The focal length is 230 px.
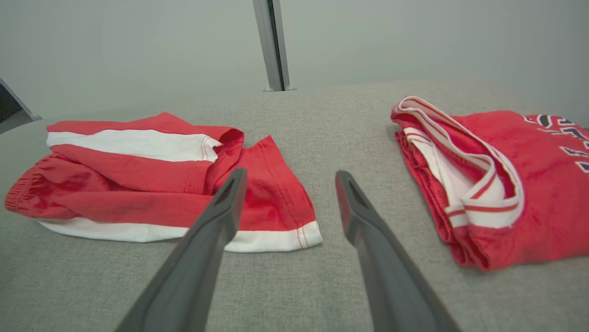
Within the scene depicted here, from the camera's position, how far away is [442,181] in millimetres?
188

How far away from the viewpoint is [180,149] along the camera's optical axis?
22.7cm

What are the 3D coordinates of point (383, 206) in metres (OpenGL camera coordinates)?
(0.078, -0.038, -0.194)

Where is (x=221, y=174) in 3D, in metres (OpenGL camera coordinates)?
(-0.067, -0.010, -0.211)

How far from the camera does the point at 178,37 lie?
619 mm

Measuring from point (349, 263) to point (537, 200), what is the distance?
0.484ft

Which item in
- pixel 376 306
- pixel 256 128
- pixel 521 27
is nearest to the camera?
pixel 376 306

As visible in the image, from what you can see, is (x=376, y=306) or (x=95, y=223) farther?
(x=95, y=223)

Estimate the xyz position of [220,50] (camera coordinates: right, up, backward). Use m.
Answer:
(-0.205, 0.316, -0.634)

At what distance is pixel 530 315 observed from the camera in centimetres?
13.0

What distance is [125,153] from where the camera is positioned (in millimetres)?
222

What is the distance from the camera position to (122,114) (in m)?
0.411

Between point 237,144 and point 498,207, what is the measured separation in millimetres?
229

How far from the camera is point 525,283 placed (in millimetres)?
142

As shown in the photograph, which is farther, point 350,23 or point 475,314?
point 350,23

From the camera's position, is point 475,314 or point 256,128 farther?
point 256,128

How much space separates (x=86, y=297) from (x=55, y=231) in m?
0.094

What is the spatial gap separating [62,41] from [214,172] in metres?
0.864

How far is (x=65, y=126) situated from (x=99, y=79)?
0.617 metres

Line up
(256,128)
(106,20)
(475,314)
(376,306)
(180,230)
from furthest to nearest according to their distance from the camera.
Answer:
(106,20), (256,128), (180,230), (475,314), (376,306)

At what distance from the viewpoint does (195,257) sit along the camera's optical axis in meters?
0.064

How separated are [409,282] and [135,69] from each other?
88.6 cm

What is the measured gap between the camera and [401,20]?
0.541m
